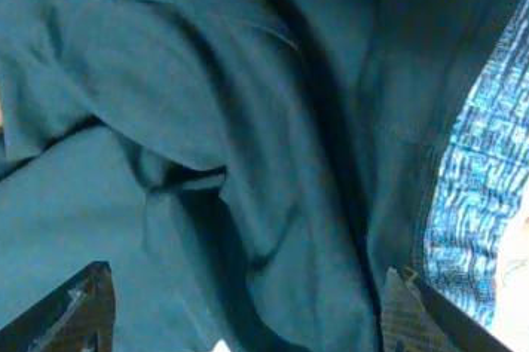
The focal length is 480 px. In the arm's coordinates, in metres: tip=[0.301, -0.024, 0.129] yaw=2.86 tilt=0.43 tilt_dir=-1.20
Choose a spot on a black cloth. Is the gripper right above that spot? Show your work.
Black cloth: pixel (229, 30)
Spot straight below the gripper: (318, 191)
Gap right in the picture: about -0.038 m
Gap up in the picture: about 0.064 m
Picture right, in the arm's axes = (cos(yaw), sin(yaw)) = (cos(2.86), sin(2.86)) = (-0.961, 0.278)
Picture up, in the arm's axes = (-sin(yaw), cos(yaw)) = (-0.278, -0.961)
Move = gap right * picture right + gap up * picture up = -0.038 * (-0.961, 0.278) + 0.064 * (-0.278, -0.961) = (0.019, -0.072) m
Target = tip + move = (0.301, -0.024) + (0.019, -0.072) = (0.320, -0.096) m
Distance to move = sqrt(0.019^2 + (-0.072)^2) = 0.074 m
Lined up (within 0.02 m)? 0.074 >= 0.02, so no
